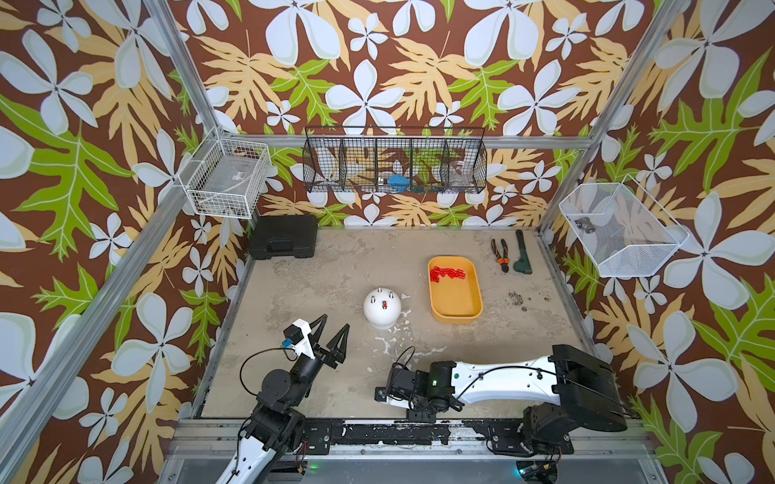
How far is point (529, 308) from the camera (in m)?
1.002
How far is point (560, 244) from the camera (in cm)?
115.7
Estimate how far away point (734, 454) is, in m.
0.563
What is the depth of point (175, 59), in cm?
75.8
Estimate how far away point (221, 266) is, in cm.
98.7
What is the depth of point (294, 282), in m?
1.066
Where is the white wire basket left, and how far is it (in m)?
(229, 178), 0.870 m
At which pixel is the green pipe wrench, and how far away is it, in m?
(523, 265), 1.099 m
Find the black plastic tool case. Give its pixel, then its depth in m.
(295, 236), 1.204 m
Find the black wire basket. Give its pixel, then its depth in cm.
(365, 160), 99.6 cm
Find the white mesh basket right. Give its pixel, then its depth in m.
(625, 237), 0.827 m
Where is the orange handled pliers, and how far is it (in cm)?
(504, 261), 110.9 cm
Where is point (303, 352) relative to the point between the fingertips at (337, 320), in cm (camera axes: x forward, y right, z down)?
-7.4, -6.2, 5.4
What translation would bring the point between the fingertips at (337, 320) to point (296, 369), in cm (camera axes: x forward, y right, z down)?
-7.4, -7.8, 9.2
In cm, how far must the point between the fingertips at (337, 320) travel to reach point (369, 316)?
18.7
